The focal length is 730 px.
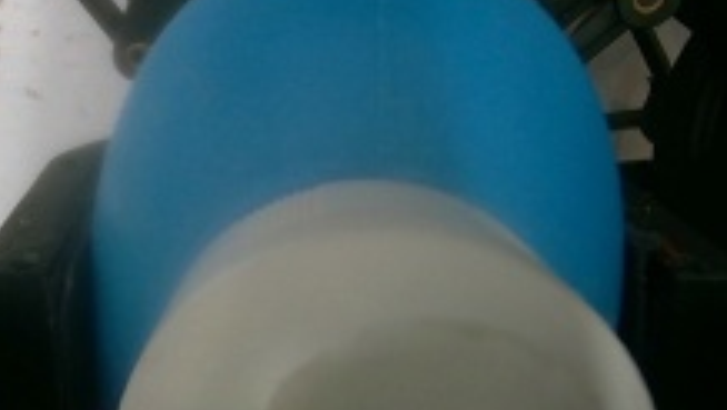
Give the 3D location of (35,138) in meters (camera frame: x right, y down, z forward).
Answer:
(-0.149, -0.030, 0.309)

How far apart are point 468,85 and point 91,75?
0.268 m

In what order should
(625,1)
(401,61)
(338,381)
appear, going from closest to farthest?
(338,381) < (401,61) < (625,1)

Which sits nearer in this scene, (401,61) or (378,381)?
(378,381)

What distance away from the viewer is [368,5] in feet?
0.256

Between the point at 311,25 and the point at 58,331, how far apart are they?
0.138 ft

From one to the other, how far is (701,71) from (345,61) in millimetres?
546

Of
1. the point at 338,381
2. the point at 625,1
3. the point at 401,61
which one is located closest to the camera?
the point at 338,381

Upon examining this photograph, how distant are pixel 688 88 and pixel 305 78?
55.6 centimetres

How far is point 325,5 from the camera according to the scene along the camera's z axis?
0.255ft

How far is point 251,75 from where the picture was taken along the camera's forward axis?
0.246 ft

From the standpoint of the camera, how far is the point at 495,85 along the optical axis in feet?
0.254

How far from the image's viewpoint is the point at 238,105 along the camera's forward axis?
7.4 centimetres

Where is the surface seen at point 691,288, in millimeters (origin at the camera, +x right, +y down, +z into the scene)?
(32, 8, 79)

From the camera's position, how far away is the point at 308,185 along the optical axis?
6.9 centimetres

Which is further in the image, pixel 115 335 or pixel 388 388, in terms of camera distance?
pixel 115 335

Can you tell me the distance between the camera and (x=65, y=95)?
0.306 meters

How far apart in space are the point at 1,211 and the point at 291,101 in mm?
290

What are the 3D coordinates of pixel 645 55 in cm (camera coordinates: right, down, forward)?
(32.0, -17.5, 88.2)

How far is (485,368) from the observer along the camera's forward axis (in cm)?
5.6

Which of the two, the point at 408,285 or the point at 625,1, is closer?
the point at 408,285

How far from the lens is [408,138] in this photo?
72mm
